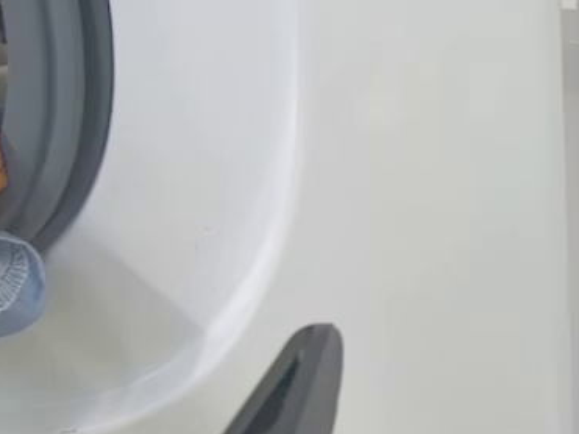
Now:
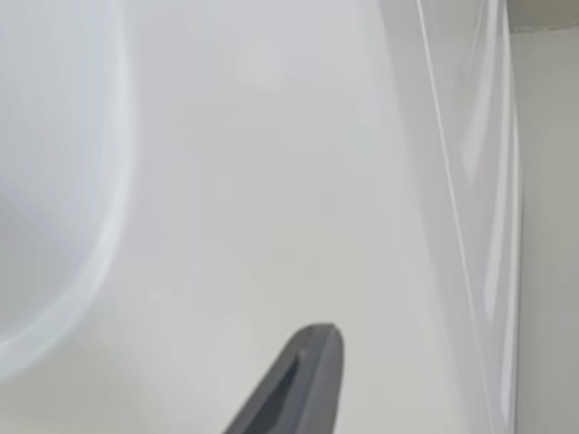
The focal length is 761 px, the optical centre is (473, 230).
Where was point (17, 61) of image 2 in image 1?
[180, 124]
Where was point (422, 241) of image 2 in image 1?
[566, 343]
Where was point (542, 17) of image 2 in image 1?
out of view
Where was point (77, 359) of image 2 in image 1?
[191, 415]
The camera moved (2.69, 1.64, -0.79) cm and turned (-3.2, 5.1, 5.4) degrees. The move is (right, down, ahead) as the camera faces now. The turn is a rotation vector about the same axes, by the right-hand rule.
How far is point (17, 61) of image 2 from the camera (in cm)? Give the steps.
Same point in image 1: (180, 124)
Lens distortion: too large to triangulate
Depth ≈ 23.3 cm
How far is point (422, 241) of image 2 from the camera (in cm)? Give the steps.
Same point in image 1: (566, 343)
Lens distortion: small
With the camera's turn undone = (566, 343) rotated by (3.2, -5.1, -5.4) degrees = (506, 293)
Shift in x = 506 − 422 = 84 px
Pixels from centre = 506 − 473 = 33 px
Depth = (focal length × move right − pixels from centre × move ahead) ÷ shift = (761 × 2.69 − 33 × (-0.79)) ÷ 84 = (2047.09 − (-26.07)) ÷ 84 = 2073.16 ÷ 84 = 24.7 cm
